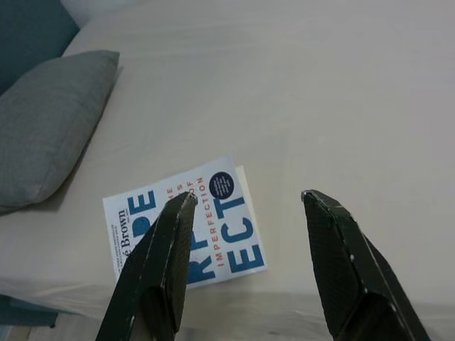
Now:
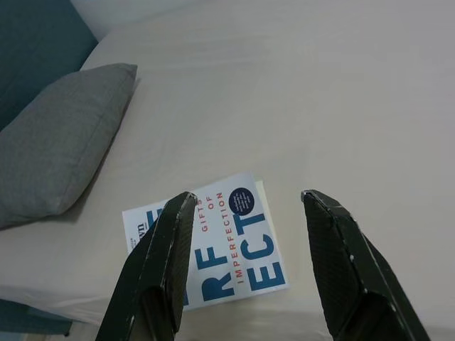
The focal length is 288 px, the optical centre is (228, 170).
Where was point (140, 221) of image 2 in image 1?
[121, 207]
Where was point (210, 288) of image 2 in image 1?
[191, 272]
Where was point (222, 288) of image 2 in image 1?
[203, 272]
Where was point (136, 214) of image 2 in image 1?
[116, 200]
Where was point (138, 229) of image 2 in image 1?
[119, 215]
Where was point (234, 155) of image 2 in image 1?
[217, 141]
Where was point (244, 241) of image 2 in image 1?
[225, 224]
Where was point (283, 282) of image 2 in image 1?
[262, 264]
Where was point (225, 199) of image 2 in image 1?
[206, 184]
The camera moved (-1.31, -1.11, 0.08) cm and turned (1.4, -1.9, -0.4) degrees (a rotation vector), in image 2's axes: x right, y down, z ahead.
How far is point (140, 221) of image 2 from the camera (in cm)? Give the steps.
In image 1: (121, 207)
Lens distortion: small
With the camera's turn undone = (121, 207) rotated by (-1.4, 1.9, 0.4) degrees = (131, 213)
Shift in x = 131 - 140 = -9 px, too small to triangulate
Estimated depth ~ 40.7 cm
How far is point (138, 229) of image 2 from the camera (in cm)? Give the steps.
In image 1: (119, 215)
Lens distortion: small
With the camera's turn undone = (119, 215) rotated by (-1.4, 1.9, 0.4) degrees = (129, 221)
Shift in x = 129 - 138 = -9 px, too small to triangulate
Estimated depth ~ 40.4 cm
